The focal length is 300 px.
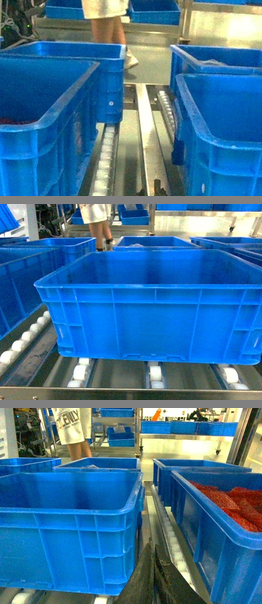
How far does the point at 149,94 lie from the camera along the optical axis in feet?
3.73

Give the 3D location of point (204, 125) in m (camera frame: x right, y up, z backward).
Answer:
(0.073, -0.028, -0.298)

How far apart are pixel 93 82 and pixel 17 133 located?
1.112 ft

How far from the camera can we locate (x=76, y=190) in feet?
1.43

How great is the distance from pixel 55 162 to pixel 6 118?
45.1 centimetres

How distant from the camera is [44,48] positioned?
41.79 inches

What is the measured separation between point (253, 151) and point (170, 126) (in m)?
0.56

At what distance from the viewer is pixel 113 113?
2.444ft

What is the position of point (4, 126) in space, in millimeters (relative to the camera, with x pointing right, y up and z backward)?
(-109, -25, -250)

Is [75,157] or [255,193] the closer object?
[255,193]

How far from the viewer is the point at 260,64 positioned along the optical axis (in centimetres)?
107.5

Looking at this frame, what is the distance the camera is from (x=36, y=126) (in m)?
0.25

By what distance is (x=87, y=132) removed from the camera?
547mm

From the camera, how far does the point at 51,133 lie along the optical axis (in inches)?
11.22

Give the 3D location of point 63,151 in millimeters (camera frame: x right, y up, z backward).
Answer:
(-78, -62, -337)

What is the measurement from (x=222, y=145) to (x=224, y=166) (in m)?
0.03

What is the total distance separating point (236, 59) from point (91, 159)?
0.69m

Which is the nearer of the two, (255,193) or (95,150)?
(255,193)

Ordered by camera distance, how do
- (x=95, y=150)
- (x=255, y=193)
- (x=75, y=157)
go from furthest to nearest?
(x=95, y=150), (x=75, y=157), (x=255, y=193)

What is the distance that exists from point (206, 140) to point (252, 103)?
14.37 inches

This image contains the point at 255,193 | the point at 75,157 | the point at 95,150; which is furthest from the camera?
the point at 95,150

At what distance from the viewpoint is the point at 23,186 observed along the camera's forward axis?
271mm
